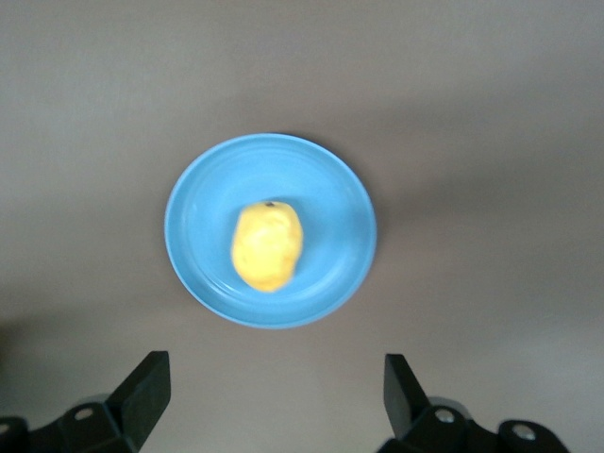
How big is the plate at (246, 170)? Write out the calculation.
True size ~ 20.5 cm
Edges: (165, 230), (376, 230)
Apparent size = 376 - 165 = 211 px
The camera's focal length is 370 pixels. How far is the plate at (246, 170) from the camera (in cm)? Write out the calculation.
Depth = focal length * true size / apparent size = 370 * 20.5 / 211 = 35.9 cm
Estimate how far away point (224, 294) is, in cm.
38.7
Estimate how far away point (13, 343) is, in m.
0.413
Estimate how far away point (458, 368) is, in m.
0.443
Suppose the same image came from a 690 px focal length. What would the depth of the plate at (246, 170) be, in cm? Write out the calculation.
Depth = focal length * true size / apparent size = 690 * 20.5 / 211 = 67.0 cm
